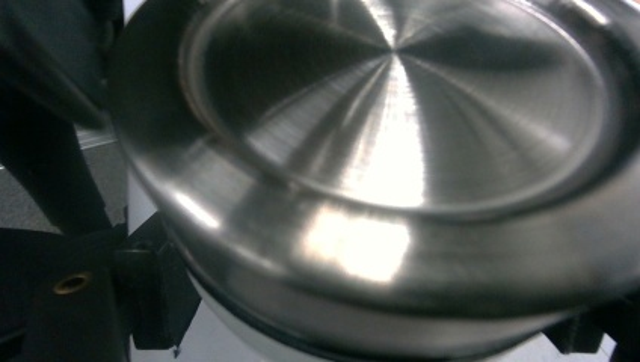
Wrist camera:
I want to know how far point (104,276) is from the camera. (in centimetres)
approx. 6.3 cm

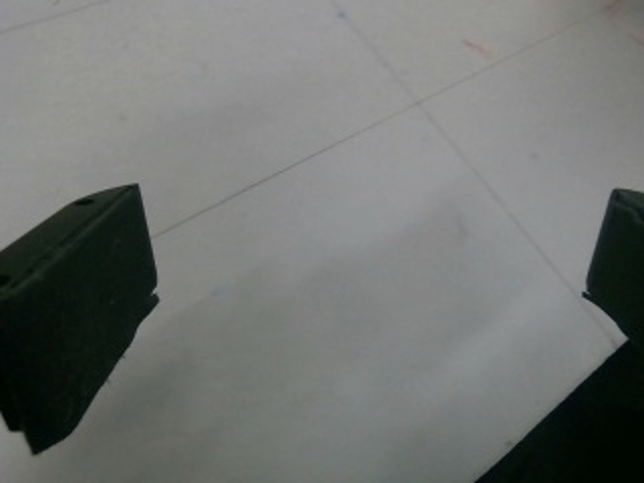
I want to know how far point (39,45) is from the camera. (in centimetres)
approx. 15.2 cm

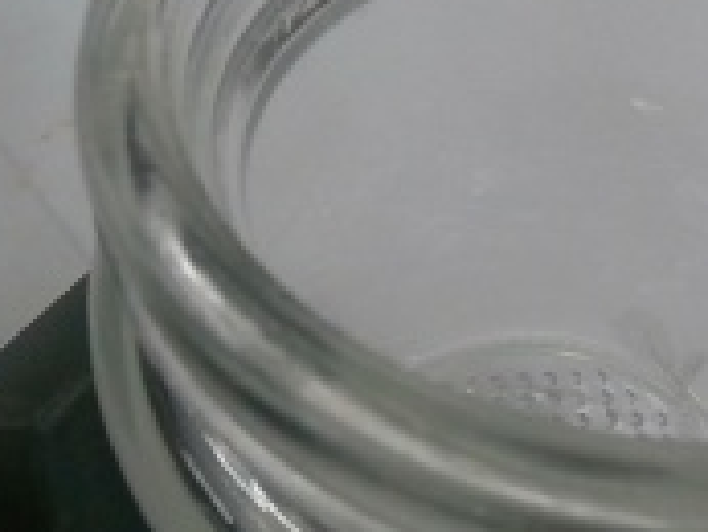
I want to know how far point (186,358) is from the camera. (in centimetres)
approx. 7.5 cm

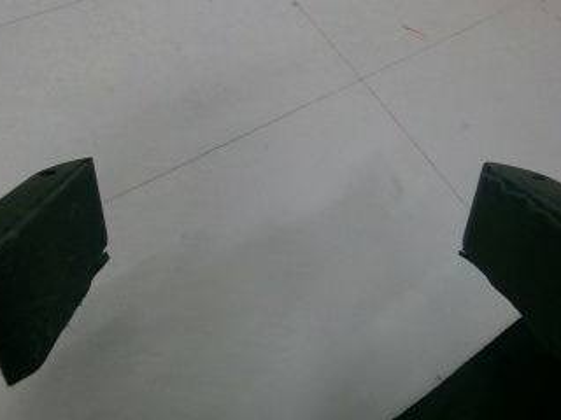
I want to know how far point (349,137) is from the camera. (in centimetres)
approx. 15.3 cm

